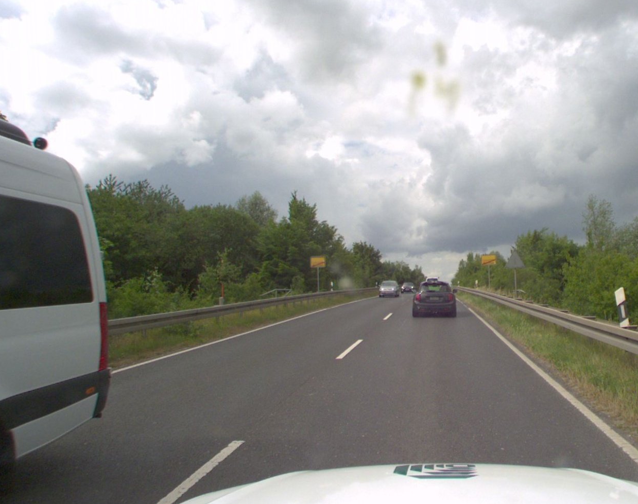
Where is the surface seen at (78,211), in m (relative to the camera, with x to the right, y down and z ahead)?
(-1.91, -0.31, 4.69)

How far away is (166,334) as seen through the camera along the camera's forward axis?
5.74 metres

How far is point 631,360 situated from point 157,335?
247 inches

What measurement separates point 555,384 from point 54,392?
5.69m

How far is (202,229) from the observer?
131 ft

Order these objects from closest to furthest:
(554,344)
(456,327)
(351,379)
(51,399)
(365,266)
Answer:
(51,399) < (351,379) < (554,344) < (456,327) < (365,266)

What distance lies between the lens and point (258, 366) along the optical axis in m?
9.22

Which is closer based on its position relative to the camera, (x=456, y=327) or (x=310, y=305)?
(x=456, y=327)

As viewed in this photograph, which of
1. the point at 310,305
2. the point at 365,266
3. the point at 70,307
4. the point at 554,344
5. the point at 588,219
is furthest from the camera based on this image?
the point at 365,266

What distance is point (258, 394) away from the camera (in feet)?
22.7

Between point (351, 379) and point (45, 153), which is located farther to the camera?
point (351, 379)

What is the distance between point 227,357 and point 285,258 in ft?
106

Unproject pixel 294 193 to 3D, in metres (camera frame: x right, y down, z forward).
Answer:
(-1.74, -5.12, 46.37)

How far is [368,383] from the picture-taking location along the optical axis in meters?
7.23

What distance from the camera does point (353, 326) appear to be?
16.4 metres

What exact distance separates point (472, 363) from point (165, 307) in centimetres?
520

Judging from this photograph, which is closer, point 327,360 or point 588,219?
point 327,360

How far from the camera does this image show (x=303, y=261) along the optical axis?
40447 mm

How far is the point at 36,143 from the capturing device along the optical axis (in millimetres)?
4795

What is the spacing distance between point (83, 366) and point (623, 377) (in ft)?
19.5

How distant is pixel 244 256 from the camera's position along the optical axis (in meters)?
42.1

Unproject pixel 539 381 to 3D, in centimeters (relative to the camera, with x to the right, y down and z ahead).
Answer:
(317, 185, 664)

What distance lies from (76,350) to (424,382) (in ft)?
14.7
